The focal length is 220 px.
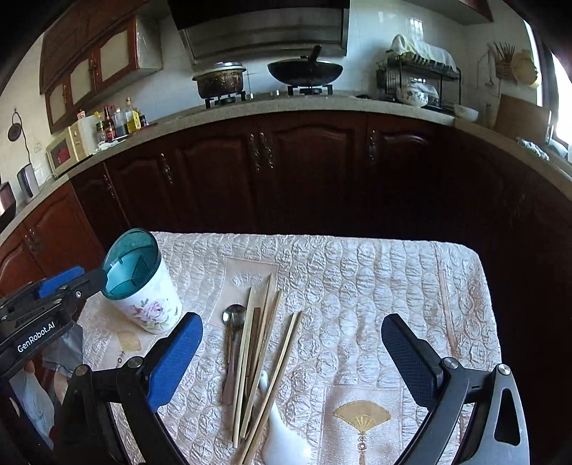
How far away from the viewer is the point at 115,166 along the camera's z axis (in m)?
0.754

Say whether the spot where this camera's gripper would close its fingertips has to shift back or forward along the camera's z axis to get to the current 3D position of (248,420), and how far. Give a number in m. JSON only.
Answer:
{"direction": "forward", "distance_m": 0.079}

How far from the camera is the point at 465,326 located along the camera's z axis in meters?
0.244

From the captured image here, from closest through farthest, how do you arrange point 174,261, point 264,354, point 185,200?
1. point 264,354
2. point 174,261
3. point 185,200

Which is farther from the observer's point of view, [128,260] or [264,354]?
[128,260]

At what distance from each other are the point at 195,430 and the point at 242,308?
0.203m

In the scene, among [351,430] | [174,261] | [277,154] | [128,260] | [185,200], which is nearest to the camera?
[351,430]

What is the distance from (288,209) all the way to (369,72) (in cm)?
98.3

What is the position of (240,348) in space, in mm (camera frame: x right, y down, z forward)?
(-69, 136, 293)

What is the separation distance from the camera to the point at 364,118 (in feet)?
2.123

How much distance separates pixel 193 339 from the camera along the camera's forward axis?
0.321 ft

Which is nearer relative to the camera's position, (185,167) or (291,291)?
(291,291)

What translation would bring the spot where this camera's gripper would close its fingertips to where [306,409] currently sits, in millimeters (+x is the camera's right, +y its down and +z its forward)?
(22, 151, 90)

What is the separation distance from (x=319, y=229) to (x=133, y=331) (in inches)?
32.51

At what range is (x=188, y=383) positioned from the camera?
249 mm

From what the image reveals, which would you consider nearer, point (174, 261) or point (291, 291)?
point (291, 291)

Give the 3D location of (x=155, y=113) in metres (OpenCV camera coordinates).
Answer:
(-0.884, -0.941, 1.045)

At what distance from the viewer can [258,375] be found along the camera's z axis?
0.250m

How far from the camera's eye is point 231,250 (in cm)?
39.4

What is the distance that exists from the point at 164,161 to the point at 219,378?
87.3cm

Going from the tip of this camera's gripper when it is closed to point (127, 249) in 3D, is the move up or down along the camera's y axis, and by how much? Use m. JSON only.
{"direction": "up", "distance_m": 0.046}

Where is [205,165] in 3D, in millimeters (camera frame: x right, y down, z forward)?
(-335, -358, 794)

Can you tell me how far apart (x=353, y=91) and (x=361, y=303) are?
1.239m

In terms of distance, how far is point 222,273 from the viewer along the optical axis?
1.283ft

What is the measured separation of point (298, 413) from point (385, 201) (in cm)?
86.9

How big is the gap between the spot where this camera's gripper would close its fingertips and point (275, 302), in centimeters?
22.3

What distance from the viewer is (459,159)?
606 millimetres
